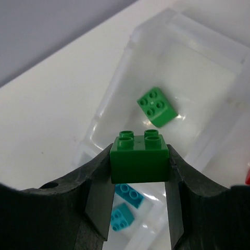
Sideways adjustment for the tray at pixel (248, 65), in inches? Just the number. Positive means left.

-4.0

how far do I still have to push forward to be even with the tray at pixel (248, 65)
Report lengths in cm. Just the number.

8.9

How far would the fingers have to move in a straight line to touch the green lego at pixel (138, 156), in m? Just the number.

0.029

